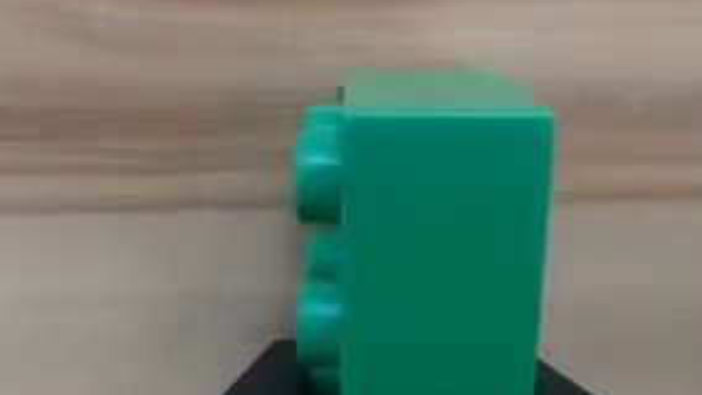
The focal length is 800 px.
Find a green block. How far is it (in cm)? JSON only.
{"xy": [426, 159], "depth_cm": 7.2}
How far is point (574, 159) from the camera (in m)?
0.108
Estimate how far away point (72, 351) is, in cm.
11.5
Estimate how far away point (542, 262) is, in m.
0.075
